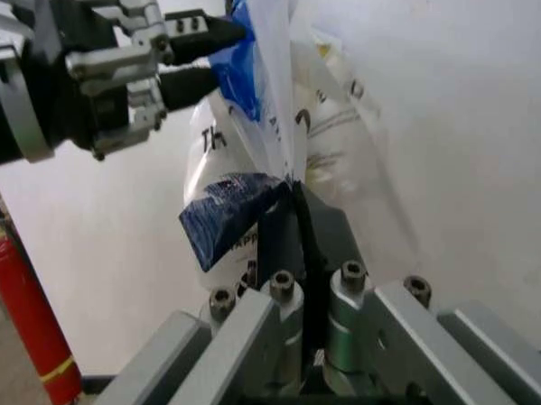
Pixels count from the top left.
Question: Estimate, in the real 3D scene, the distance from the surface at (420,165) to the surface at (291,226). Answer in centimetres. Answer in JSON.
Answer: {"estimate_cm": 39.6}

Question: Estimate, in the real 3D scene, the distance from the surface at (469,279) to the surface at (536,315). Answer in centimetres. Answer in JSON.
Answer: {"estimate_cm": 10.0}

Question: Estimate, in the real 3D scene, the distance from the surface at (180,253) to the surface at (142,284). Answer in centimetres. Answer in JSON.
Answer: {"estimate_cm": 13.9}

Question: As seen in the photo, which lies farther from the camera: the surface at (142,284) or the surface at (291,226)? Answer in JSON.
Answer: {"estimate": "surface at (142,284)"}

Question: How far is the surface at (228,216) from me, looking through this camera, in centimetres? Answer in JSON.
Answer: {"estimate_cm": 11.3}

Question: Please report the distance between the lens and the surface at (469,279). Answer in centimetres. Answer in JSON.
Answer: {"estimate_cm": 46.2}

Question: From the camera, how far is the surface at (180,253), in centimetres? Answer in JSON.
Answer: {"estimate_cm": 62.3}

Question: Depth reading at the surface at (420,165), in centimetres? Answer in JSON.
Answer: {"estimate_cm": 44.1}

